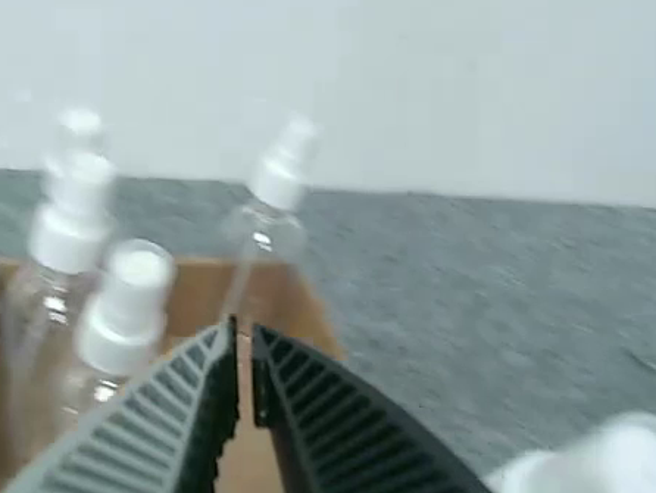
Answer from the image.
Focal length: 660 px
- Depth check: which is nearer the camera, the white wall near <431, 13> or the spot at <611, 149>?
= white wall near <431, 13>
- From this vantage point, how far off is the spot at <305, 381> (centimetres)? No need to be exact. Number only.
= 11
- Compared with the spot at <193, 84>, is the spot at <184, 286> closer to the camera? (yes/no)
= Yes.
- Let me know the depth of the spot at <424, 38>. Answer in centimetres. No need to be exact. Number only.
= 58
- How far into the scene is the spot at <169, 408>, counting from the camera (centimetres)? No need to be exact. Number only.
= 10
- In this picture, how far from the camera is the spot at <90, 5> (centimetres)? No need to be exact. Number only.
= 49
